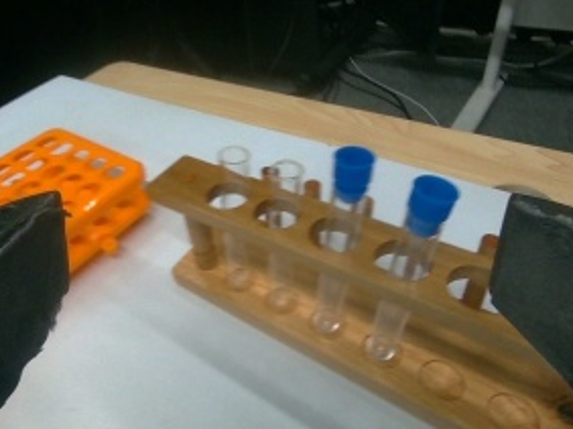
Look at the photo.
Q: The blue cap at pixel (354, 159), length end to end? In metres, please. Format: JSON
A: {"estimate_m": 0.022}
